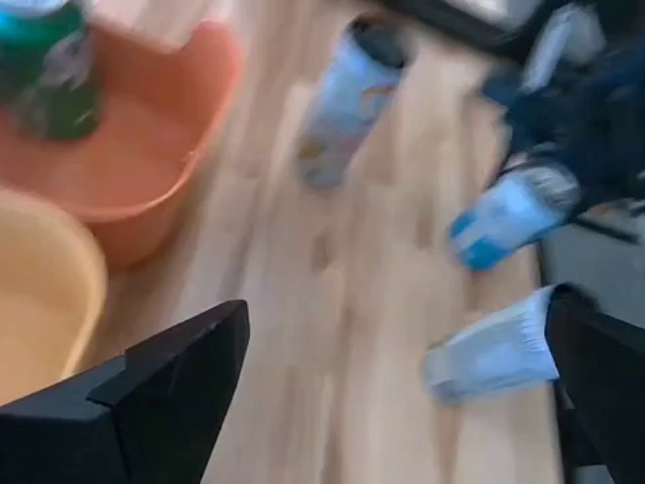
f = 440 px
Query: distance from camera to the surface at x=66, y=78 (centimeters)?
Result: about 31.4 centimeters
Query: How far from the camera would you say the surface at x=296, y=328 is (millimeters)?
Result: about 368 millimeters
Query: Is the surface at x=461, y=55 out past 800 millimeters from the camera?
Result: no
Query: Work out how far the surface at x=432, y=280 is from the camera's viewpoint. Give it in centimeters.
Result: about 43.3 centimeters
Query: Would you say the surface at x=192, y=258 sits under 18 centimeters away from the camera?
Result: no
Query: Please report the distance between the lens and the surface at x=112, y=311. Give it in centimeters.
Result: about 33.0 centimeters
